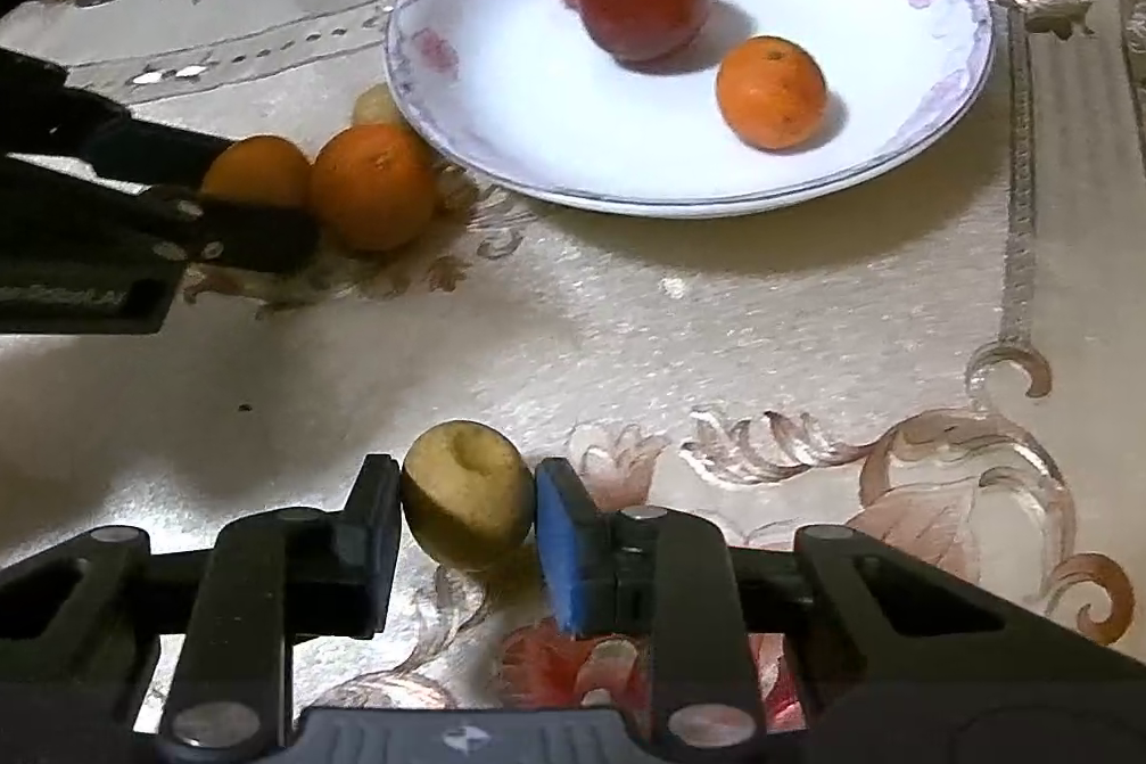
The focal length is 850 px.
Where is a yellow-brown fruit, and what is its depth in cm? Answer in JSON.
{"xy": [468, 510], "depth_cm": 13.1}
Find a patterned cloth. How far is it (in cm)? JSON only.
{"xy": [809, 337], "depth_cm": 19.1}
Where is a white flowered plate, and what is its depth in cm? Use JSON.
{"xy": [900, 144], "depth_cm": 18.3}
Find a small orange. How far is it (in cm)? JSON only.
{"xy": [772, 92], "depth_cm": 20.7}
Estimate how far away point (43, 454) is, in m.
0.216
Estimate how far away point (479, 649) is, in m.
0.163
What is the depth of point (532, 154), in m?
0.236
